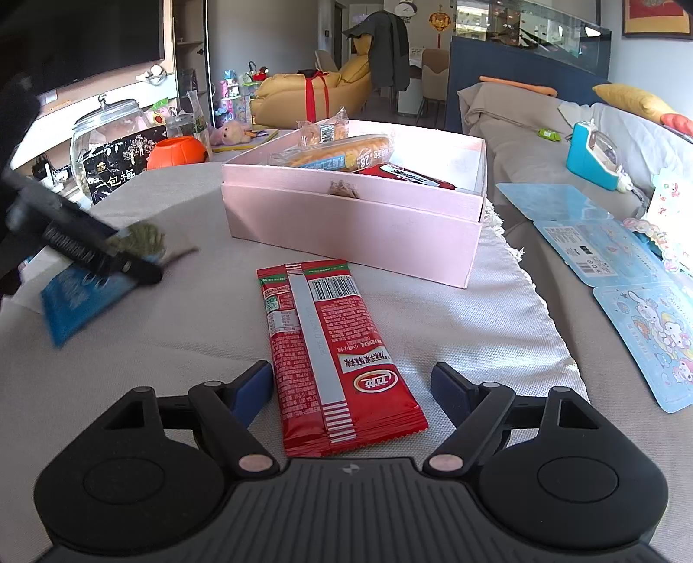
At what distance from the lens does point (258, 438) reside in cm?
13.1

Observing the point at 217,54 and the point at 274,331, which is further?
the point at 217,54

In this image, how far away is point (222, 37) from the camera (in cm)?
225.9

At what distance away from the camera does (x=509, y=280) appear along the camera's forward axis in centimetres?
21.7

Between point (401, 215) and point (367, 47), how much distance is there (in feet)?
5.934

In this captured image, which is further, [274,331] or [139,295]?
[139,295]

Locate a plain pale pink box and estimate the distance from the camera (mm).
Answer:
(355, 221), 210 mm

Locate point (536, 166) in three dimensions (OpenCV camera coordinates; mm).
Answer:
(521, -356, 752)

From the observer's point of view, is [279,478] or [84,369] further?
[84,369]

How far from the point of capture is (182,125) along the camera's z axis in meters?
0.658

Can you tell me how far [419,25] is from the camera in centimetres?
368.5

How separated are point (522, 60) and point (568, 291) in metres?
1.627

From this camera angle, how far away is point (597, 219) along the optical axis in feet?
1.619

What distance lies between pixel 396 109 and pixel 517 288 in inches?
162.73

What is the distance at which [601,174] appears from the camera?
642mm

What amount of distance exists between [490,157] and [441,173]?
2.554ft

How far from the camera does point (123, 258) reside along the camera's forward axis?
17.7 cm

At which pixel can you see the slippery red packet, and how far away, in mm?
(334, 360), 156 mm

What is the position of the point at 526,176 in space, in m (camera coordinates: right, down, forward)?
(0.452, -0.302, 0.708)
